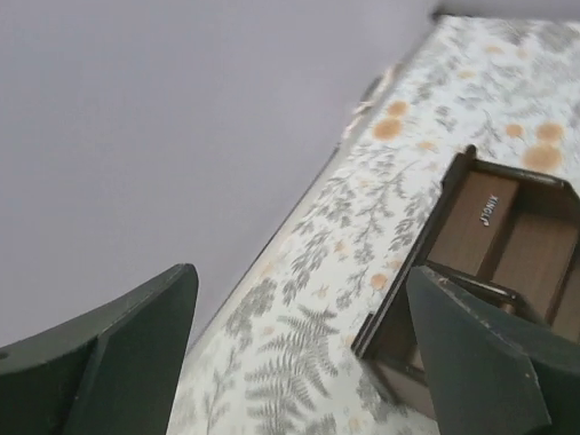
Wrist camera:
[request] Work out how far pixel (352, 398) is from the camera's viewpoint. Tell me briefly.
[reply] Looking through the camera, pixel (352, 398) is about 42.7 cm away.
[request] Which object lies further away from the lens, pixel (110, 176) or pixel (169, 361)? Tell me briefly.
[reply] Of pixel (110, 176) and pixel (169, 361), the camera is farther from pixel (110, 176).
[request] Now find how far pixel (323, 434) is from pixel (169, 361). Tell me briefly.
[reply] distance from pixel (169, 361) to pixel (323, 434) is roughly 34.4 cm
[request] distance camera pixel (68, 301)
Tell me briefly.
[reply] The range from the camera to pixel (68, 301) is 43.0 cm.
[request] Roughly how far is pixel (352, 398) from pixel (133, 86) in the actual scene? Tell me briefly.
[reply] The real-world distance between pixel (352, 398) and pixel (133, 86) is approximately 35.9 cm.
